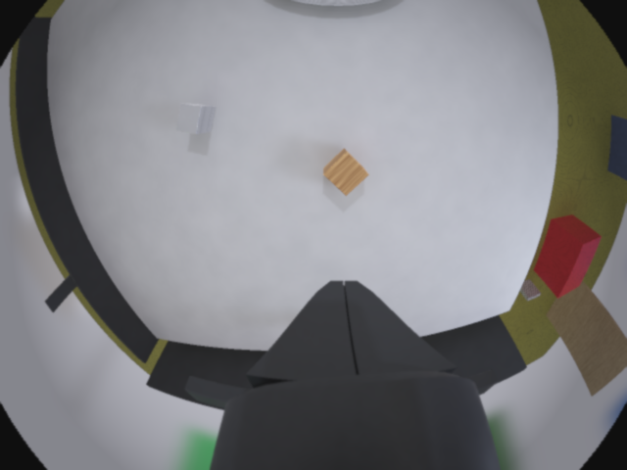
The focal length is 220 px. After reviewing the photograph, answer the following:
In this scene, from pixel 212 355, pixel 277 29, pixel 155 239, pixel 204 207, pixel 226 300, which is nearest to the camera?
pixel 277 29

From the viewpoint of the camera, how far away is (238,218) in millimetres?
346

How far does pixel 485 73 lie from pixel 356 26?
0.21 meters

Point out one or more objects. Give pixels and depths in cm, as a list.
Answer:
- cube (345, 171): 26.0 cm

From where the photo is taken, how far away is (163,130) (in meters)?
0.27

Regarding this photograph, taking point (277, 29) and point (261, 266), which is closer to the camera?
point (277, 29)

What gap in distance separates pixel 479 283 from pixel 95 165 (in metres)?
0.90

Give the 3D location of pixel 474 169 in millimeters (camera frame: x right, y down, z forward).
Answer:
(258, -104, 278)

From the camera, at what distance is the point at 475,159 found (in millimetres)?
269

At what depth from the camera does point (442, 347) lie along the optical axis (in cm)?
49.7

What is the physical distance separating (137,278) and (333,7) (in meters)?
0.70

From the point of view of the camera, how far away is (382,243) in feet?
1.16

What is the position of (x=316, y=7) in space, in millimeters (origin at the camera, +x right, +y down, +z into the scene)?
(5, -303, 181)

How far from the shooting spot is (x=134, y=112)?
9.91 inches

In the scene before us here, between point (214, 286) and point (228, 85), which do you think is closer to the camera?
point (228, 85)

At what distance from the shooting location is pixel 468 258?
1.184 feet

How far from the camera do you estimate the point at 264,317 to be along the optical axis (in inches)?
18.39

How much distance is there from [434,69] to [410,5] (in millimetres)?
107
